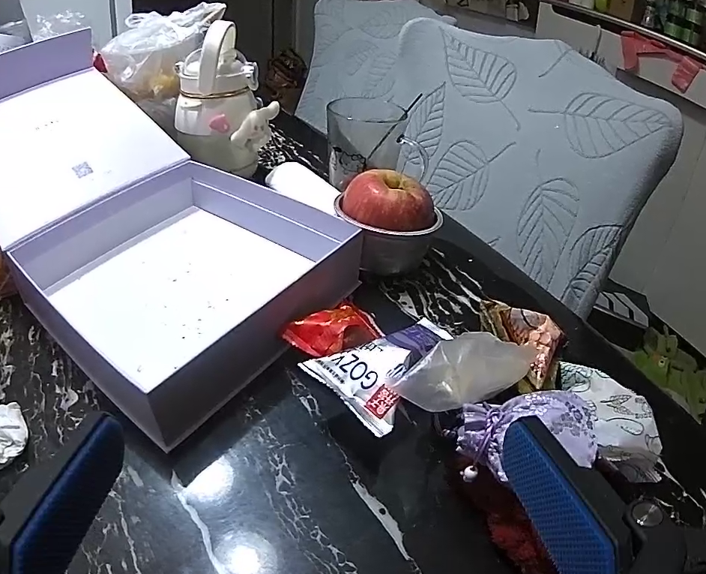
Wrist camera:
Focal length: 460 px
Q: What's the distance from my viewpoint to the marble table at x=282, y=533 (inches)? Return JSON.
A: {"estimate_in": 9}
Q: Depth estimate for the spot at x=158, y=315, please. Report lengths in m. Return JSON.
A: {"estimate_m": 0.35}
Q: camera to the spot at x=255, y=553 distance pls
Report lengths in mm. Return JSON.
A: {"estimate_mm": 218}
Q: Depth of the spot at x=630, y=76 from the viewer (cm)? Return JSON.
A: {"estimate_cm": 124}
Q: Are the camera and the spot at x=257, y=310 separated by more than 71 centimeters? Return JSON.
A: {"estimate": false}
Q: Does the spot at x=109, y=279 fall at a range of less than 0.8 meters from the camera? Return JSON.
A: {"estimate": true}
